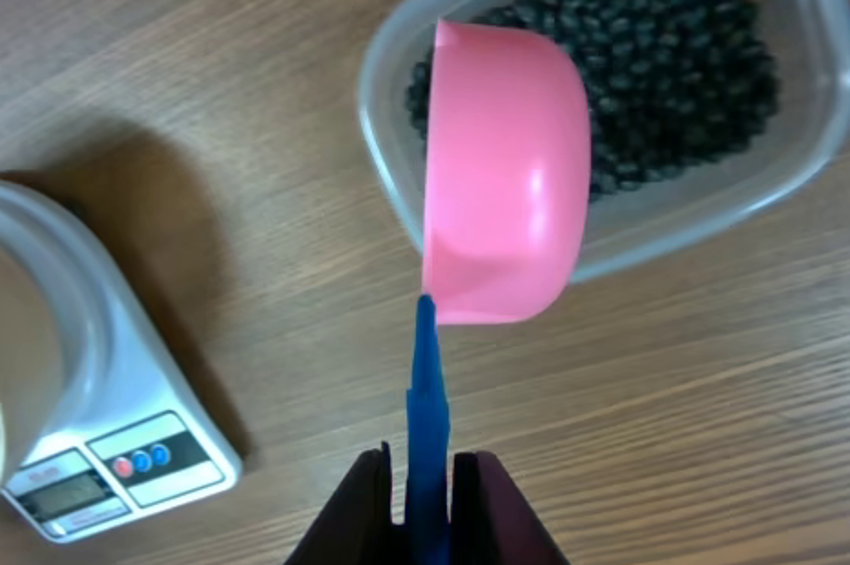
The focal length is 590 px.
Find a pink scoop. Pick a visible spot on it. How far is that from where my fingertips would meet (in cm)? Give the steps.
Where the fingertips would meet: at (430, 480), depth ≈ 9.5 cm
Pink scoop: at (507, 157), depth ≈ 14.2 cm
Ahead = object depth - fingertip depth = 14.2 - 9.5 = 4.7 cm
Right of the fingertips ≈ 1.8 cm
Down from the fingertips ≈ -6.0 cm
Distance = √(ahead² + right² + down²) = √(4.7² + 1.8² + (-6.0)²) = 7.8 cm
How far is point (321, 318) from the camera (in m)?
0.323
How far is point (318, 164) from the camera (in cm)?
29.8
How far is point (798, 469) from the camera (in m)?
0.313
